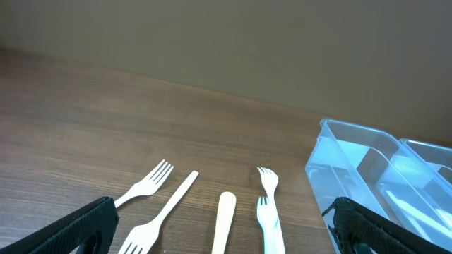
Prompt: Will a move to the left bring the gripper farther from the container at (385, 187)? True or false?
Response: true

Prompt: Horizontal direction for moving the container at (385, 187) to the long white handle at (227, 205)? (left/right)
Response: left

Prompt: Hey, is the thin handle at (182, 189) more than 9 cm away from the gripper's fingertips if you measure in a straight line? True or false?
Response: true

